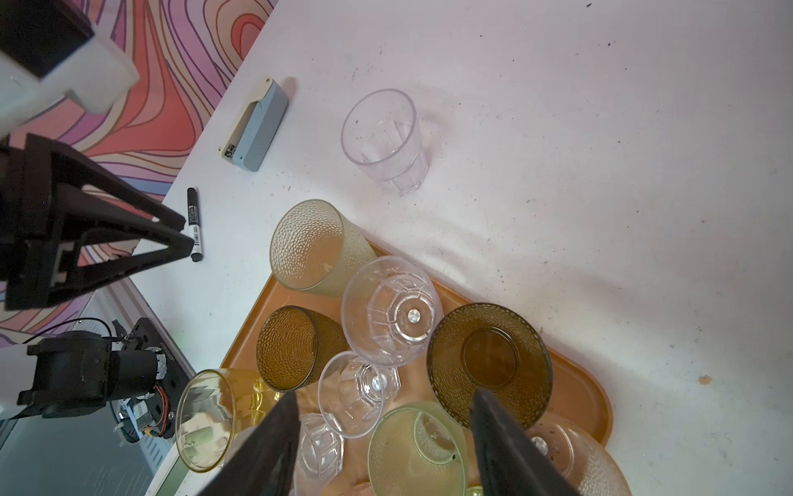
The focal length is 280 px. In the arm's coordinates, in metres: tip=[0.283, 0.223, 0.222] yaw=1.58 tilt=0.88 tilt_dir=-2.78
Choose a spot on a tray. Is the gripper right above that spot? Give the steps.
Tray: at (579, 400)
Where the gripper would land: (438, 377)
Offset right in the image ≈ 0.099 m
Offset up in the image ≈ -0.022 m
Image right, in the arm's axes = (cos(yaw), sin(yaw)) = (cos(1.58), sin(1.58)) = (-0.009, 1.000)
Image up, in the arm's axes = (-sin(yaw), cos(yaw)) = (-1.000, -0.009)
Move = offset right × image right + offset up × image up = 0.099 × (-0.009, 1.000) + (-0.022) × (-1.000, -0.009) = (0.021, 0.099) m
Goal = tip + move = (0.283, 0.223) + (0.021, 0.099) = (0.304, 0.322) m
Distance to move = √(0.021² + 0.099²) = 0.101 m
Lined up (within 0.02 m)? 0.101 ≥ 0.02, so no
